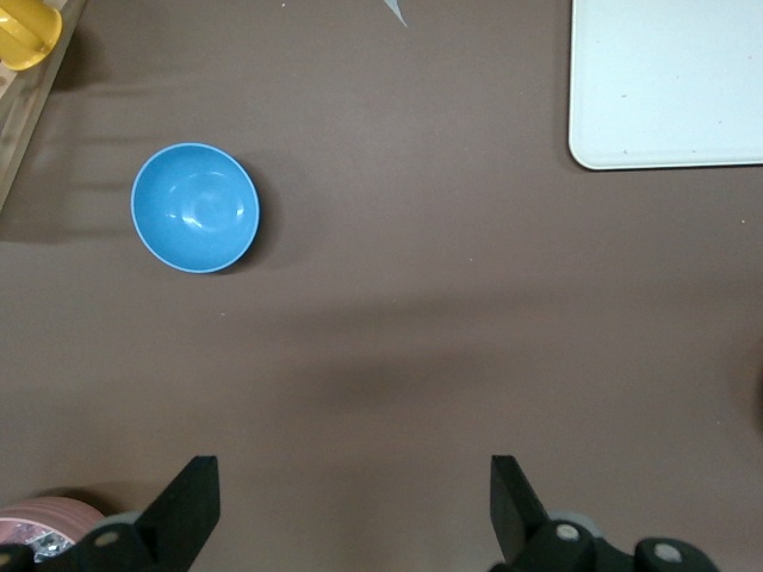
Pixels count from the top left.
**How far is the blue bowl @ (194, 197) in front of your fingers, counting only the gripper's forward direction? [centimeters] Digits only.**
36.4

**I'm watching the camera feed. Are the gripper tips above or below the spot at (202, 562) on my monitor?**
above

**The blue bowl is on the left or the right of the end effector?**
left

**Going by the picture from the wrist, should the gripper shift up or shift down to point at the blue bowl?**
up

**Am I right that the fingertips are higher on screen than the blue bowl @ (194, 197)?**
no

